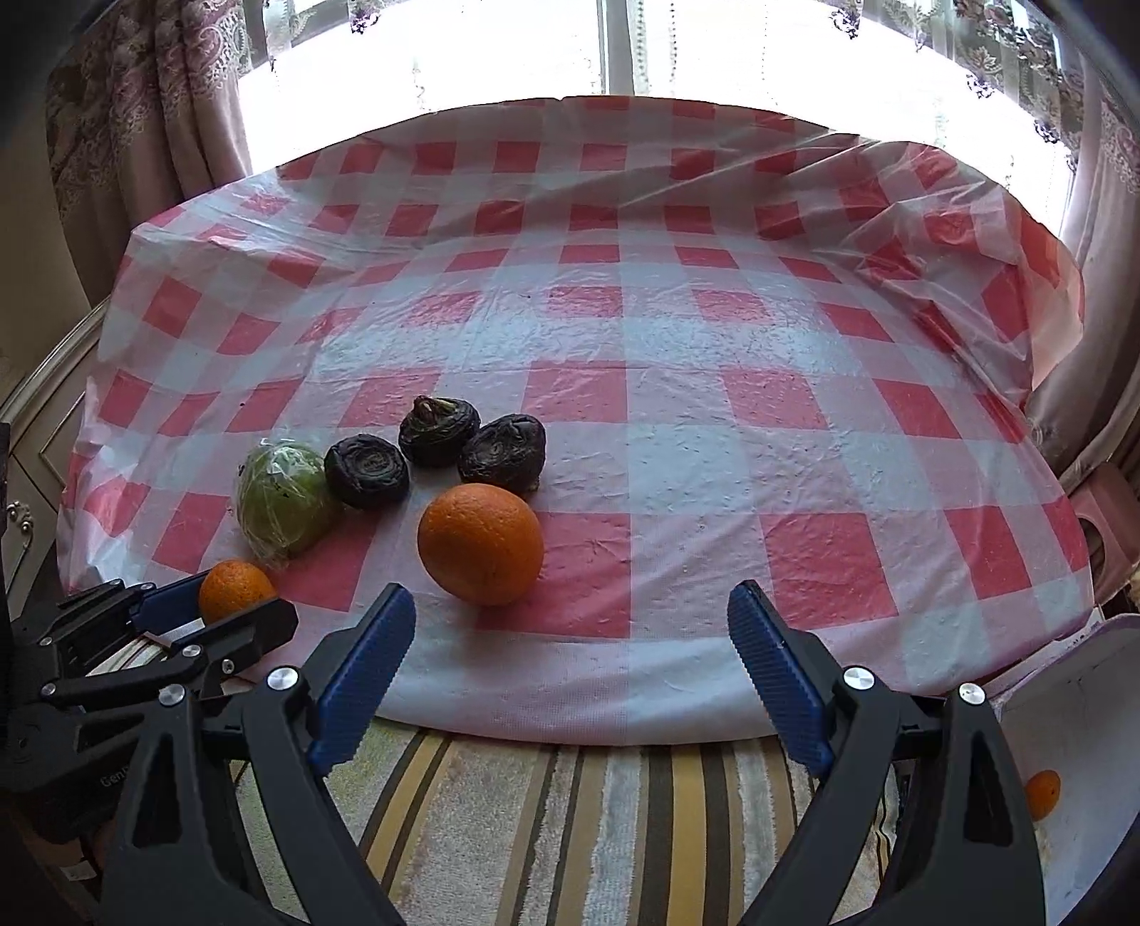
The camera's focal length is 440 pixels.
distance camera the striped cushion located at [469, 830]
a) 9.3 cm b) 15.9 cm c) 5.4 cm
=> a)
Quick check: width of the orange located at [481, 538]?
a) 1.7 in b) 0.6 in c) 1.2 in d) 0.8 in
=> a)
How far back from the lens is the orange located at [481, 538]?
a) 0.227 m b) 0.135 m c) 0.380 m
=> b)
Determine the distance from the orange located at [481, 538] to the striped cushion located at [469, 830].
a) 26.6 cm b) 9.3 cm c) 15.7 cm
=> b)
